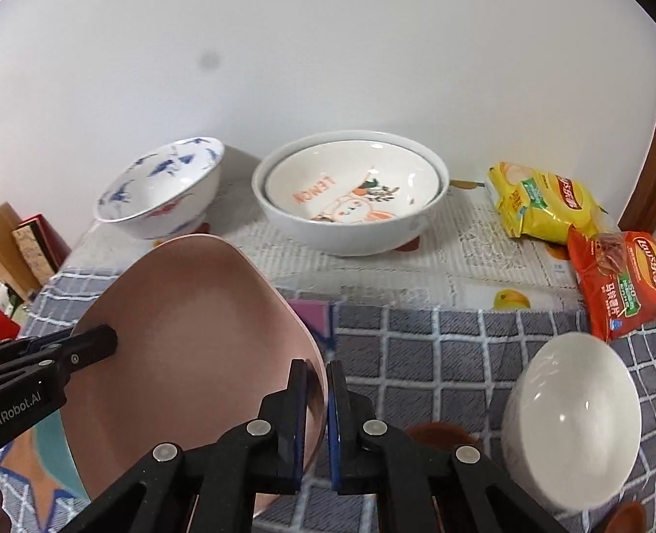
Q1. Need depth of the point at (295,219) from the camera. (in cm) Answer in JSON.
A1. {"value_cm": 23.5}

Q2. So how far away from us is the point at (294,449) in this picture? (in cm) Answer in JSON.
A2. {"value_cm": 6.6}

Q3. depth from camera for the point at (152,89)
(in cm) Answer in JSON.
A3. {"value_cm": 32.1}

Q4. What depth does the camera see the point at (368,62) at? (in cm) Answer in JSON.
A4. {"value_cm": 29.8}

Q5. How far does the point at (464,259) lie from the point of view of this shot? (in cm) Answer in JSON.
A5. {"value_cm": 28.6}

Q6. need distance the point at (517,281) to the point at (152,89)
(in cm) Answer in JSON.
A6. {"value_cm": 51.7}

Q7. Straight-line distance, the point at (303,392) to the point at (464,259)? (in cm) Answer in JSON.
A7. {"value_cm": 25.0}

Q8. Compute the depth of the point at (303,392) in camera coordinates. (in cm) Answer in JSON.
A8. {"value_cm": 8.9}

